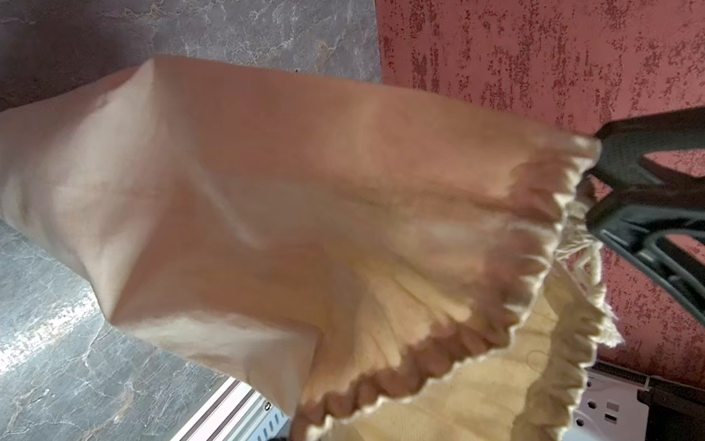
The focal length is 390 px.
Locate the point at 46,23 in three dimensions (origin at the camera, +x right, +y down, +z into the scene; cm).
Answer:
(-19.8, -12.0, 22.7)

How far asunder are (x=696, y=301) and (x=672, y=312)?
0.623 metres

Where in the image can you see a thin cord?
(579,251)

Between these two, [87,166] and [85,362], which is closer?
[87,166]

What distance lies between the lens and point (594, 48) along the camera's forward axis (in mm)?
535

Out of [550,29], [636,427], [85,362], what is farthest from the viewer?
[550,29]

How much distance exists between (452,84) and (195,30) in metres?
0.421

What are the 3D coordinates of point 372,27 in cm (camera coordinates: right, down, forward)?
(2.2, -25.3, 56.5)

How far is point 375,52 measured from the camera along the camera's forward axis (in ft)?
1.909

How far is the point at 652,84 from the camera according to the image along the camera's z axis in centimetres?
52.4

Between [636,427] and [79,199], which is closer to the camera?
[79,199]

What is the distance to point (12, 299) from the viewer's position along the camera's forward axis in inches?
8.84

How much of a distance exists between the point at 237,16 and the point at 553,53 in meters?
0.412

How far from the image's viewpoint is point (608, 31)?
1.708 feet

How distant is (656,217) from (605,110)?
520 mm

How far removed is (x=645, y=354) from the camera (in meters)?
0.687

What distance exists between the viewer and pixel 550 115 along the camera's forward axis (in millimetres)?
591

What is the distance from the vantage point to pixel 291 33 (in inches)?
16.76
